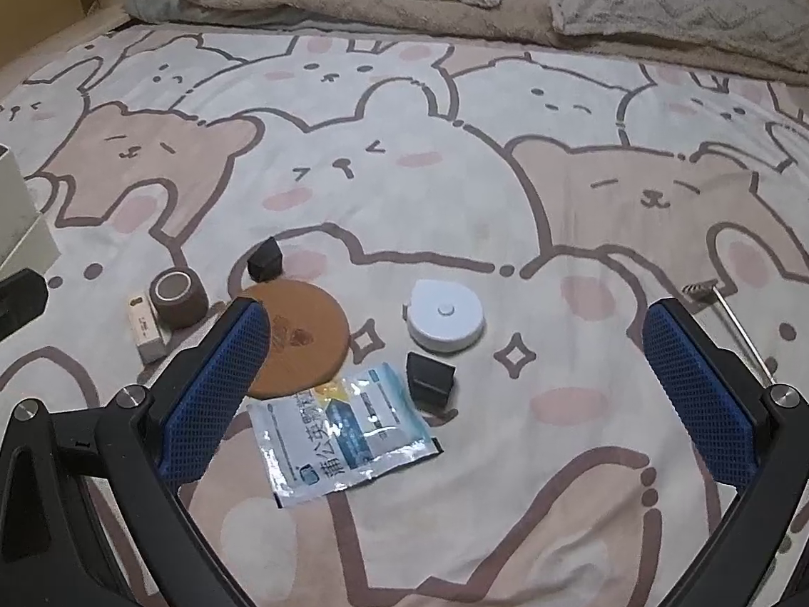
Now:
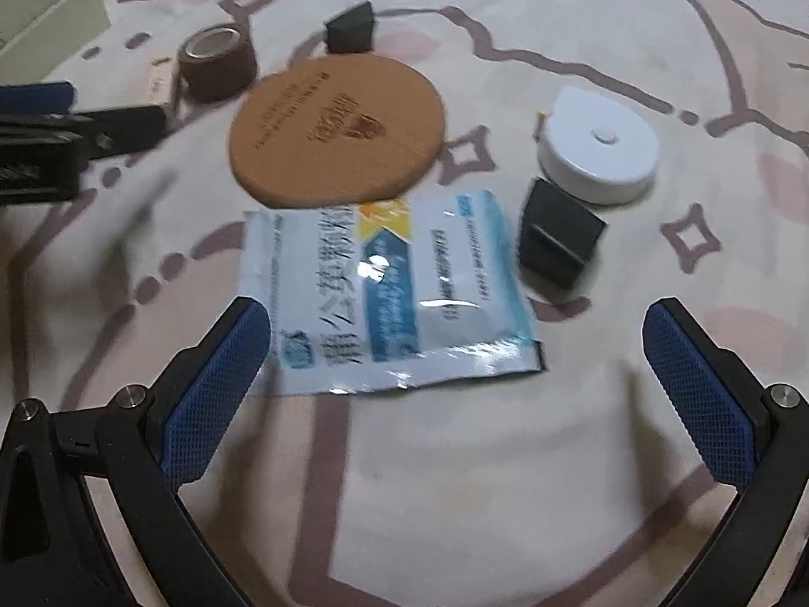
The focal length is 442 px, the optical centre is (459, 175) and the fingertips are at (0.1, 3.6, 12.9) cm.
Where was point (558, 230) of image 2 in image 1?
[428, 378]
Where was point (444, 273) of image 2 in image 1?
[373, 415]
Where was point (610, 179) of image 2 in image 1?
[453, 338]
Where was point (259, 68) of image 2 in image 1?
[208, 298]
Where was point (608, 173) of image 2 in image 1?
[451, 334]
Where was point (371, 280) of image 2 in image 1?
[336, 428]
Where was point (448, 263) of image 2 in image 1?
[373, 410]
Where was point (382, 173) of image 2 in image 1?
[320, 366]
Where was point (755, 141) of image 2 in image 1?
[559, 270]
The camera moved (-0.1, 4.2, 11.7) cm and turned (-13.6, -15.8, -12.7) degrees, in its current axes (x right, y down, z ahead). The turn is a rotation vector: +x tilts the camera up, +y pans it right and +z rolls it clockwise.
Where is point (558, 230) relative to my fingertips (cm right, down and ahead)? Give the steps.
Match in image 1: (428, 378)
Lens distortion: too large to triangulate
Depth ~ 13.6 cm
Right of the camera = (x - centre x) * depth / focal length = (558 - 459) * 13.6 / 442 = 3.0 cm
Down from the camera = (y - centre y) * depth / focal length = (230 - 175) * 13.6 / 442 = 1.7 cm
From the fingertips = (right, down, depth) - fingertips = (3.0, 1.7, 13.6) - (0.1, 3.6, 12.9) = (2.9, -1.9, 0.7) cm
Between the fingers? maybe
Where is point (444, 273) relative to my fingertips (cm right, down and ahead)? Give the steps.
Match in image 1: (373, 415)
Lens distortion: too large to triangulate
Depth ~ 13.7 cm
Right of the camera = (x - centre x) * depth / focal length = (444 - 459) * 13.7 / 442 = -0.5 cm
Down from the camera = (y - centre y) * depth / focal length = (273 - 175) * 13.7 / 442 = 3.0 cm
From the fingertips = (right, down, depth) - fingertips = (-0.5, 3.0, 13.7) - (0.1, 3.6, 12.9) = (-0.6, -0.6, 0.8) cm
Between the fingers? maybe
